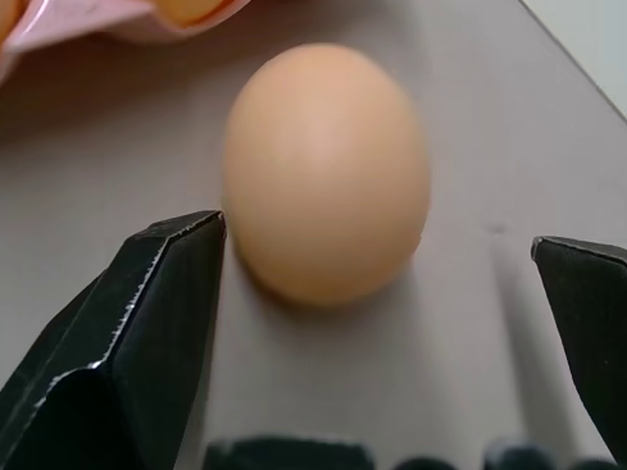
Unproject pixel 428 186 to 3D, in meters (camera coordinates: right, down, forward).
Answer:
(0.023, -0.010, 0.097)

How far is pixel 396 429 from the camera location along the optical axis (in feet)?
0.322

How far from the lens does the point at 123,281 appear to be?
0.223ft

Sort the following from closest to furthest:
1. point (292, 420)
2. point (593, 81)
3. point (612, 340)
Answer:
point (612, 340) < point (292, 420) < point (593, 81)

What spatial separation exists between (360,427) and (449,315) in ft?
0.103

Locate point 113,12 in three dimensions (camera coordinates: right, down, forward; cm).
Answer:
(-3.5, -3.9, 8.8)

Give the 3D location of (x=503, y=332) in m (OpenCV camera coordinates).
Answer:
(0.043, 0.022, 0.113)

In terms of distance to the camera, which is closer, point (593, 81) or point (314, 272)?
point (314, 272)

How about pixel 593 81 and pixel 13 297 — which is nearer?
pixel 13 297

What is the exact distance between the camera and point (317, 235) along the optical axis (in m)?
0.085

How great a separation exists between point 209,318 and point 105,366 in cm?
3.8

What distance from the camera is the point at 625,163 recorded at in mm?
149

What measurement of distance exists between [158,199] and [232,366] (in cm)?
3.7

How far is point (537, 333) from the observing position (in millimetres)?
115

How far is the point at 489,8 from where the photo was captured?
165 millimetres

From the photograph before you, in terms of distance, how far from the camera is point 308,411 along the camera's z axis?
96 millimetres

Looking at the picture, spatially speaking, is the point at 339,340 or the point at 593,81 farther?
the point at 593,81

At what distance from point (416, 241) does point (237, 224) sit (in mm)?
33

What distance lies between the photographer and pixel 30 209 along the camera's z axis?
97 millimetres

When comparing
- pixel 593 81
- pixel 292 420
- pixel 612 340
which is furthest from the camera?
pixel 593 81

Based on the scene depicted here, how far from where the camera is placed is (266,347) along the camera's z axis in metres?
0.098

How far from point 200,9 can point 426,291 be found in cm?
7.5
